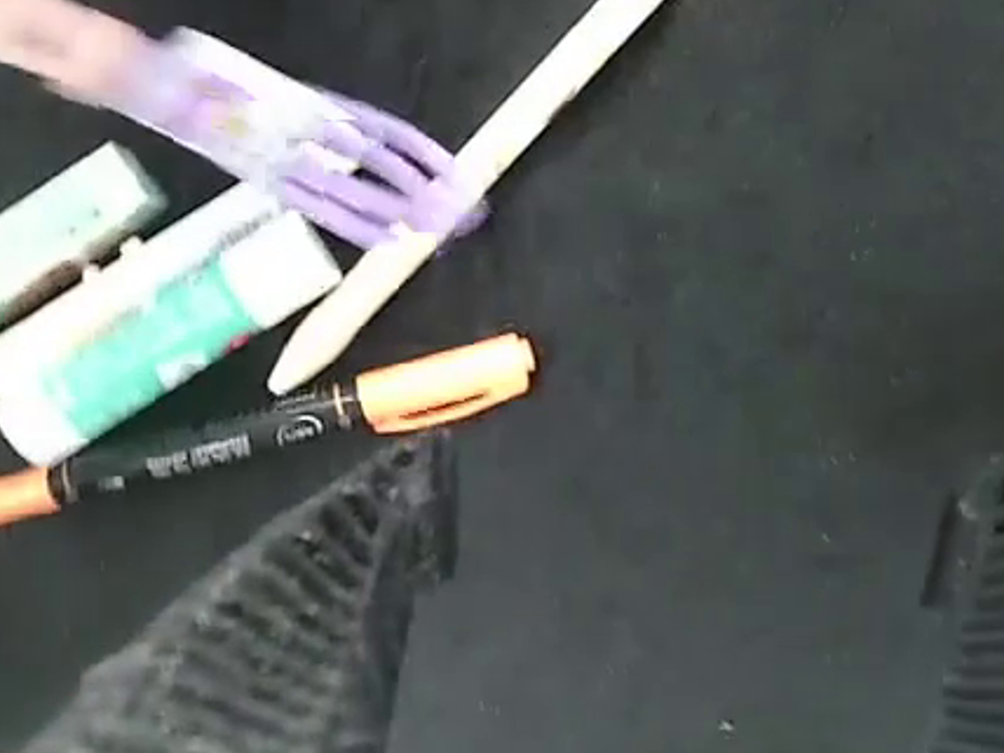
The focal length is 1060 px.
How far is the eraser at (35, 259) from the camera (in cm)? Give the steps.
True size ≈ 2.1 cm
Endpoints: (3, 211), (55, 289)
Apparent size = sqrt((55 - 3)^2 + (289 - 211)^2) = 94 px
Distance = focal length * true size / apparent size = 1060 * 2.1 / 94 = 23.7 cm
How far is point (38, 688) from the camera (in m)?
0.259
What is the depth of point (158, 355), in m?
0.242
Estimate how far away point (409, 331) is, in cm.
25.7
